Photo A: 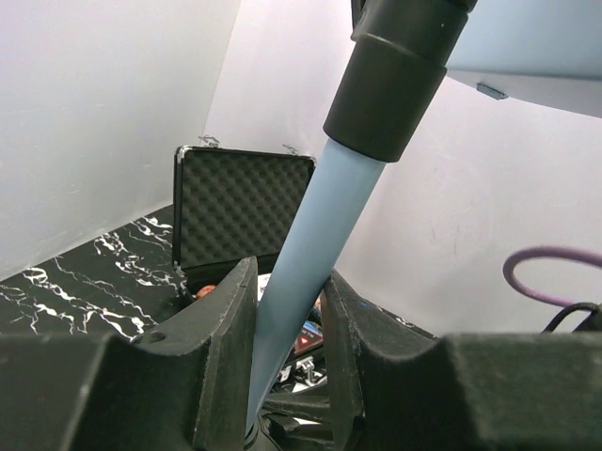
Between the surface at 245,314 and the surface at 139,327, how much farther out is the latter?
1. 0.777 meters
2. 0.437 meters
2
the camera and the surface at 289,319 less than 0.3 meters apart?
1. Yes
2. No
1
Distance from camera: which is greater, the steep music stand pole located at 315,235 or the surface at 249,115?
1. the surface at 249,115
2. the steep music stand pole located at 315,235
1
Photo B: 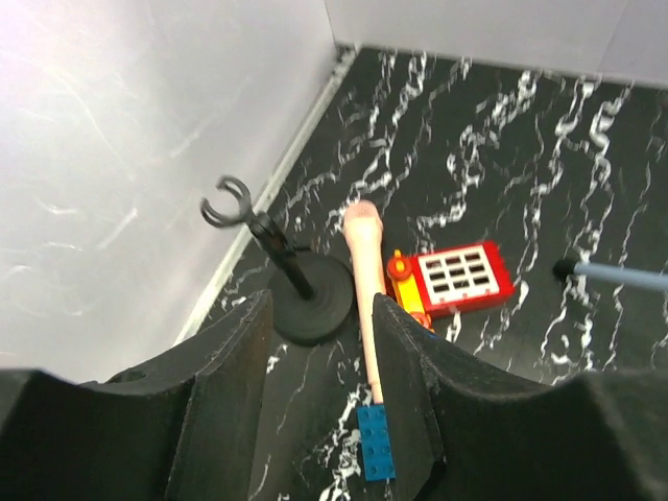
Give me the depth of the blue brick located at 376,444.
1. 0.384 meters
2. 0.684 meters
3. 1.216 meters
1
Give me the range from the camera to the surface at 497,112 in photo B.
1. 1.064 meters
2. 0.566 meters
2
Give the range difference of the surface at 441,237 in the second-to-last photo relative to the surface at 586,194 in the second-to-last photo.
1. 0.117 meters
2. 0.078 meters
1
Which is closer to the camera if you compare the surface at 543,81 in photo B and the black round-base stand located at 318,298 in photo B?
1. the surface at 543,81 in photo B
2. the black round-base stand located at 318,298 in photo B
2
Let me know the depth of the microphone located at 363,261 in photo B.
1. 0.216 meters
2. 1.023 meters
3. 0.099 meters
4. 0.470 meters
4
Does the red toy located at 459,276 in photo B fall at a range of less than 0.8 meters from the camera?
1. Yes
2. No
1
